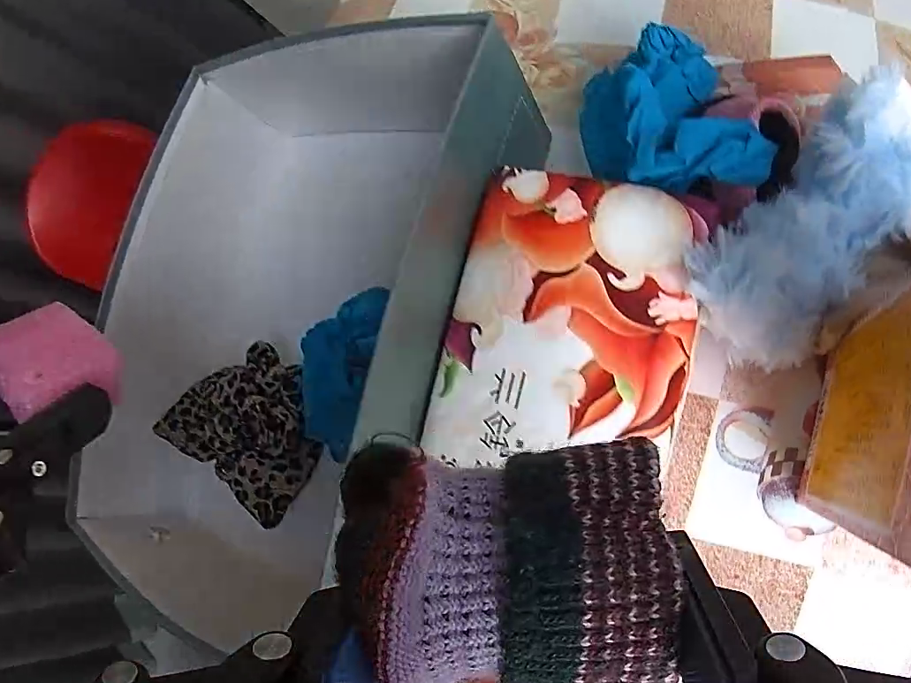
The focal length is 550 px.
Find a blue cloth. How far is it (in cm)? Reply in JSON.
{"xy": [338, 349], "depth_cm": 25.1}
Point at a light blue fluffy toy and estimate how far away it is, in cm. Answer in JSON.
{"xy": [770, 273], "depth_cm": 17.2}
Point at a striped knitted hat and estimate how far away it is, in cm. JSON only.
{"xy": [535, 572], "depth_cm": 9.5}
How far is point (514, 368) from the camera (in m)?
0.196
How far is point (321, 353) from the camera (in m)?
0.261
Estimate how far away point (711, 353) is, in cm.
24.0
